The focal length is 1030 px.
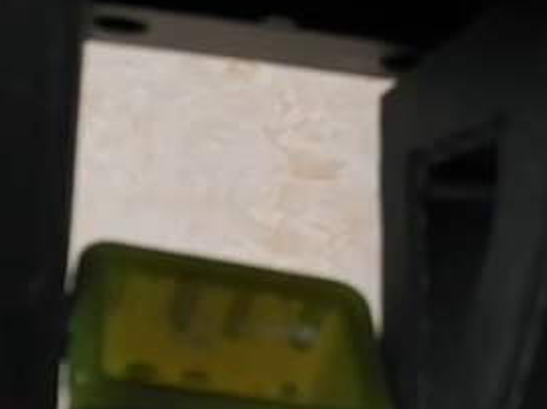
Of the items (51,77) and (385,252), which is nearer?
(51,77)

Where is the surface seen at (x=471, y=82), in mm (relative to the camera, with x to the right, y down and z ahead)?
(22, -14, 116)

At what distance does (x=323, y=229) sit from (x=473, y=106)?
23.1 cm

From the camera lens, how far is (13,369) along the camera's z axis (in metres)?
0.09

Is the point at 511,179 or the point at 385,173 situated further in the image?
the point at 385,173

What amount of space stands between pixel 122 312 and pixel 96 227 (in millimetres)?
228

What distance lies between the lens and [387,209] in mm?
141

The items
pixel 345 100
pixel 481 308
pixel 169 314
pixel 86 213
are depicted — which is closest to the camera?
pixel 481 308

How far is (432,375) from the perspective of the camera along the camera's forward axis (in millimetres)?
119

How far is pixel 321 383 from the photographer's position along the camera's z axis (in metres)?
0.12

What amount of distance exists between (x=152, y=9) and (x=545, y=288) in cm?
6.0

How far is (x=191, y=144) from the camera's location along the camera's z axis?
37.3 cm

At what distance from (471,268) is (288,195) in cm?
22.9

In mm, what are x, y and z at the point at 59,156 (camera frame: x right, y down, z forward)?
(-18, -4, 85)

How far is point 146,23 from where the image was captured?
131mm

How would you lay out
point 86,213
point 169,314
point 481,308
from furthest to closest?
1. point 86,213
2. point 169,314
3. point 481,308

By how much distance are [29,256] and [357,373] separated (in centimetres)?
5.3

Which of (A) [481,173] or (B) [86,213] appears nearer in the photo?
(A) [481,173]

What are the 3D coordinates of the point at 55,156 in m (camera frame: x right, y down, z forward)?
(-0.018, -0.004, 0.084)

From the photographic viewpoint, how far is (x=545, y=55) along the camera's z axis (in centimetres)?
9.7

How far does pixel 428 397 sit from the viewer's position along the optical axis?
0.382 ft

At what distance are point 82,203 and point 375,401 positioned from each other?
246 millimetres

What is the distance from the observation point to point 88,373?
0.11 m
